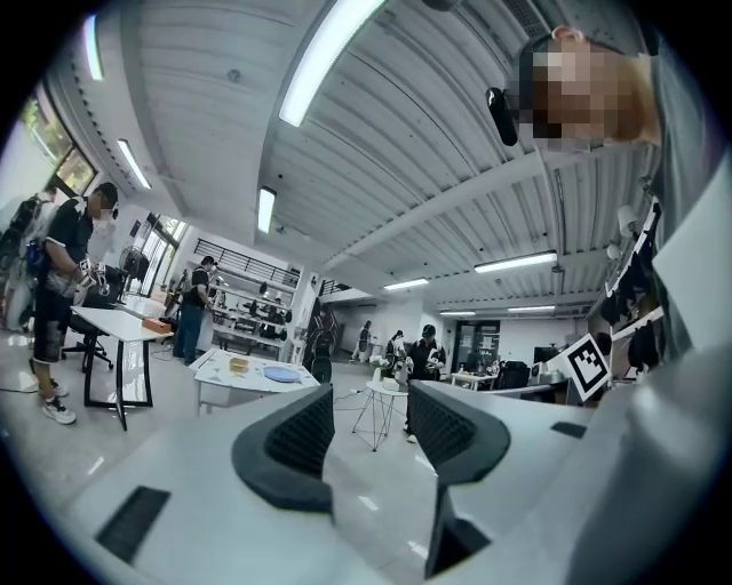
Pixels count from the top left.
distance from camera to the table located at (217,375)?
I'd say 684 millimetres.
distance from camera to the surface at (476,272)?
I'd say 3140 millimetres.
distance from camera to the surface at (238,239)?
I'd say 3531 millimetres.
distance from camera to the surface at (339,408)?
I'd say 2359 millimetres.
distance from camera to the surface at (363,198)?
I'd say 2148 millimetres.
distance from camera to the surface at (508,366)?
I'd say 2366 millimetres.
